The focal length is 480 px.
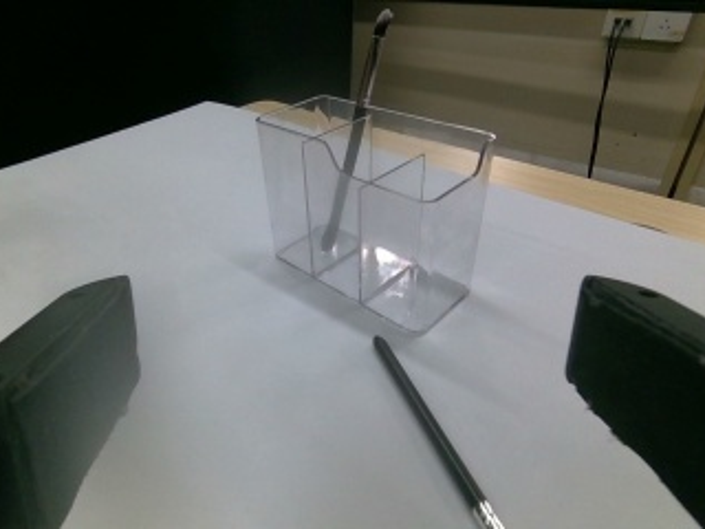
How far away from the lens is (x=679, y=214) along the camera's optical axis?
0.42 meters

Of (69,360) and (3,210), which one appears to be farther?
(3,210)

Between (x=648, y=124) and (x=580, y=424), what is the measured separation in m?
1.32

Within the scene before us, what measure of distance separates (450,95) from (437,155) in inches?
55.11

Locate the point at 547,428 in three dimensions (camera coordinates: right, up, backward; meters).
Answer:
(0.087, -0.074, -0.223)

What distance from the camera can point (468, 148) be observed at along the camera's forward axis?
26.1cm

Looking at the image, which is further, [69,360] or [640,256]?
[640,256]

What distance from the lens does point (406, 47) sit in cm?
157.6

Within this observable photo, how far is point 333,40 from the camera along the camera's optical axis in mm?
1298

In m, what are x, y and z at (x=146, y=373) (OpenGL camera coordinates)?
(-0.112, -0.059, -0.251)

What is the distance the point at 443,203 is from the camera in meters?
0.23

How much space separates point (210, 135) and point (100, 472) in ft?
1.40

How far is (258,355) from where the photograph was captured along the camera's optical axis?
0.26 m

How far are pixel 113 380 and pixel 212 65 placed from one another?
105.8 centimetres

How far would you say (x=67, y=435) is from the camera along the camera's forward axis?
0.06 m

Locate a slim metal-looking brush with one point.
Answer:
[353, 131]

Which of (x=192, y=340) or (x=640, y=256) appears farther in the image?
(x=640, y=256)

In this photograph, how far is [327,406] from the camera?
0.766 ft
